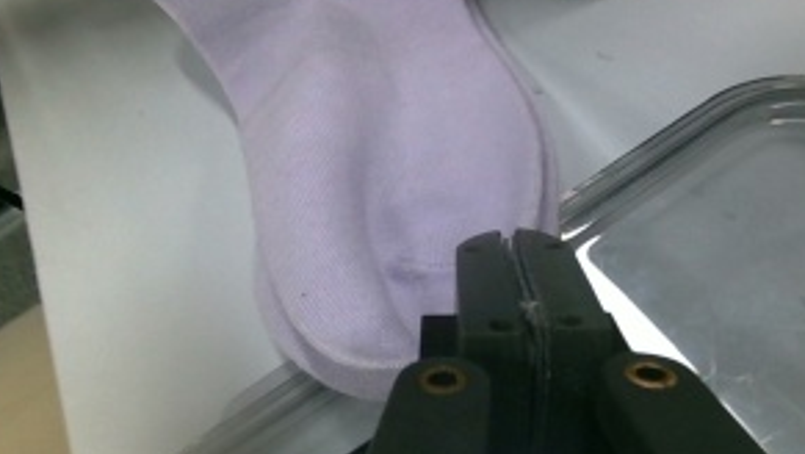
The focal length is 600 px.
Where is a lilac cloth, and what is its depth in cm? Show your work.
Pixel: (396, 153)
Opposite edges: (253, 196), (510, 72)
Apparent size = sqrt((510 - 253)^2 + (196 - 72)^2) = 285 px
Actual size: about 7.8 cm
Distance = focal length * actual size / apparent size = 600 * 7.8 / 285 = 16.4 cm
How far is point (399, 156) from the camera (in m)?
0.165
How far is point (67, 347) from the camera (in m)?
0.165
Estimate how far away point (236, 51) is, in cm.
19.8
